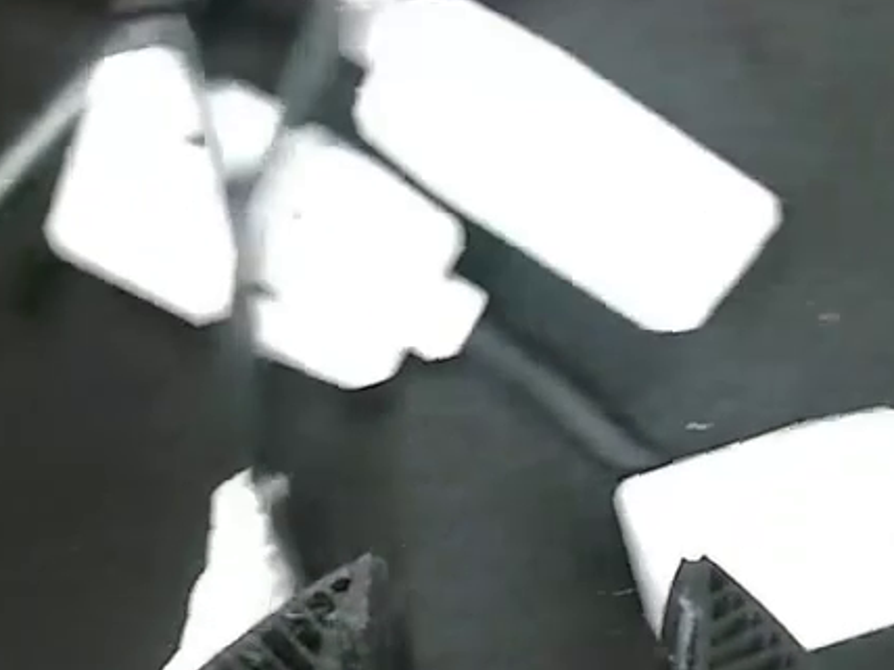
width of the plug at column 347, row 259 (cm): 3.3
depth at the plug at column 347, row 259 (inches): 5.2
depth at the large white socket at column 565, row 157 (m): 0.123
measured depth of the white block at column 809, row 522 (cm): 14.1
